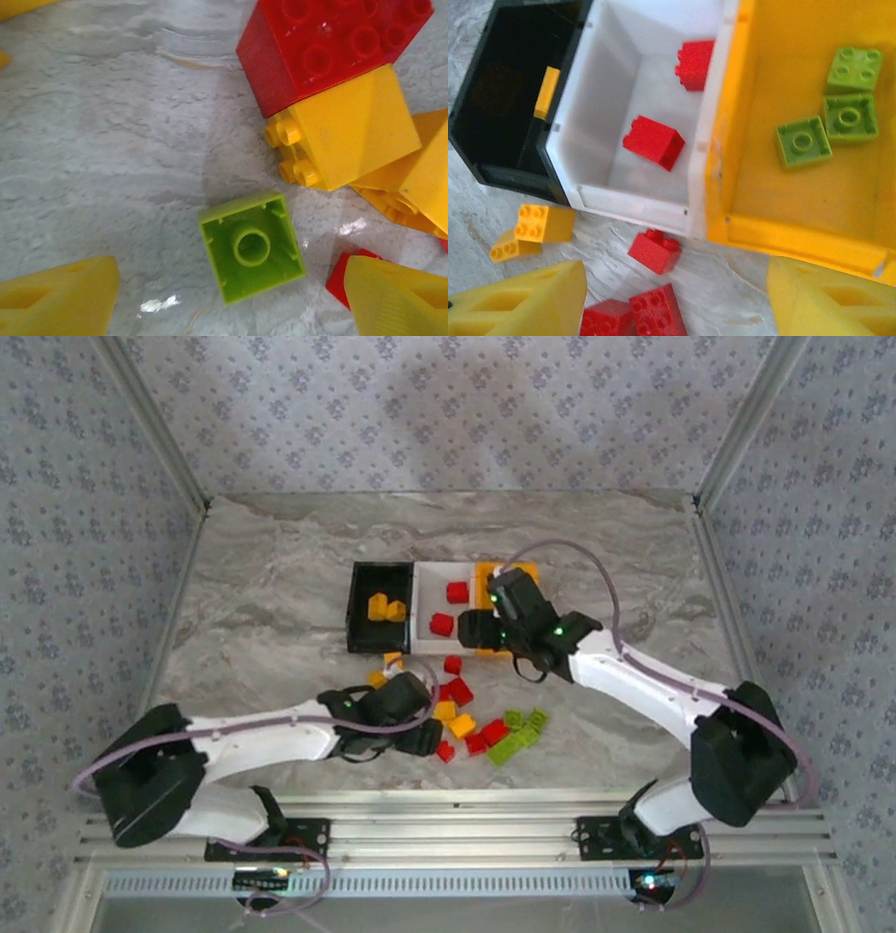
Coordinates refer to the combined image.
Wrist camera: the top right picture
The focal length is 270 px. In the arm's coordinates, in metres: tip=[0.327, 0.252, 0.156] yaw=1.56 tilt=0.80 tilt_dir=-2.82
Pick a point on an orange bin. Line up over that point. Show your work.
Orange bin: at (784, 203)
Where the gripper would land: (731, 260)
Error right in the image ≈ 0.046 m
Error up in the image ≈ 0.042 m
Image right, in the arm's axes = (cos(yaw), sin(yaw)) = (cos(1.56), sin(1.56)) = (0.011, 1.000)
Image up, in the arm's axes = (-sin(yaw), cos(yaw)) = (-1.000, 0.011)
Move = error right × image right + error up × image up = 0.046 × (0.011, 1.000) + 0.042 × (-1.000, 0.011) = (-0.041, 0.046) m
New position = tip + move = (0.327, 0.252) + (-0.041, 0.046) = (0.286, 0.298) m
Distance to move = √((-0.041)² + 0.046²) = 0.062 m
Lined up to begin with (within 0.02 m)? 0.062 ≥ 0.02, so no
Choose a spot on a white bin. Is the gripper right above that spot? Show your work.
White bin: at (588, 126)
Where the gripper would land: (731, 260)
Error right in the image ≈ -0.100 m
Error up in the image ≈ 0.108 m
Image right, in the arm's axes = (cos(yaw), sin(yaw)) = (cos(1.56), sin(1.56)) = (0.011, 1.000)
Image up, in the arm's axes = (-sin(yaw), cos(yaw)) = (-1.000, 0.011)
Move = error right × image right + error up × image up = -0.100 × (0.011, 1.000) + 0.108 × (-1.000, 0.011) = (-0.109, -0.099) m
New position = tip + move = (0.327, 0.252) + (-0.109, -0.099) = (0.218, 0.153) m
Distance to move = √((-0.109)² + (-0.099)²) = 0.147 m
Lined up (within 0.02 m)? 0.147 ≥ 0.02, so no
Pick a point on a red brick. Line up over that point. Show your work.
Red brick: at (654, 250)
Where the gripper would land: (731, 260)
Error right in the image ≈ -0.052 m
Error up in the image ≈ 0.009 m
Image right, in the arm's axes = (cos(yaw), sin(yaw)) = (cos(1.56), sin(1.56)) = (0.011, 1.000)
Image up, in the arm's axes = (-sin(yaw), cos(yaw)) = (-1.000, 0.011)
Move = error right × image right + error up × image up = -0.052 × (0.011, 1.000) + 0.009 × (-1.000, 0.011) = (-0.010, -0.052) m
New position = tip + move = (0.327, 0.252) + (-0.010, -0.052) = (0.317, 0.200) m
Distance to move = √((-0.010)² + (-0.052)²) = 0.053 m
Lined up to begin with (within 0.02 m)? 0.053 ≥ 0.02, so no
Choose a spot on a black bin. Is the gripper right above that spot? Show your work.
Black bin: at (511, 105)
Where the gripper would land: (731, 260)
Error right in the image ≈ -0.213 m
Error up in the image ≈ 0.160 m
Image right, in the arm's axes = (cos(yaw), sin(yaw)) = (cos(1.56), sin(1.56)) = (0.011, 1.000)
Image up, in the arm's axes = (-sin(yaw), cos(yaw)) = (-1.000, 0.011)
Move = error right × image right + error up × image up = -0.213 × (0.011, 1.000) + 0.160 × (-1.000, 0.011) = (-0.162, -0.211) m
New position = tip + move = (0.327, 0.252) + (-0.162, -0.211) = (0.165, 0.041) m
Distance to move = √((-0.162)² + (-0.211)²) = 0.266 m
Lined up (within 0.02 m)? 0.266 ≥ 0.02, so no
